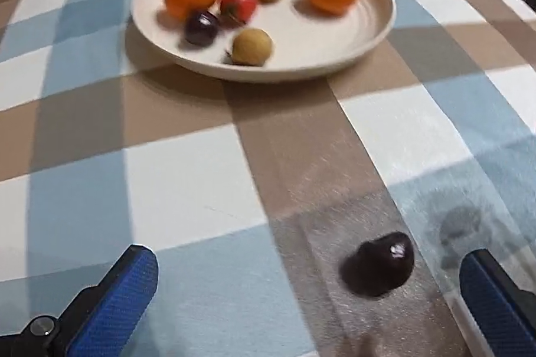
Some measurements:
<question>Please work out how wide the small dark purple plum at 378,264 is.
[a] 4.9 cm
[b] 9.8 cm
[c] 2.5 cm
[d] 19.4 cm</question>
<answer>c</answer>
<question>i need the depth for the small dark purple plum at 378,264
[a] 32.7 cm
[b] 16.6 cm</question>
<answer>b</answer>
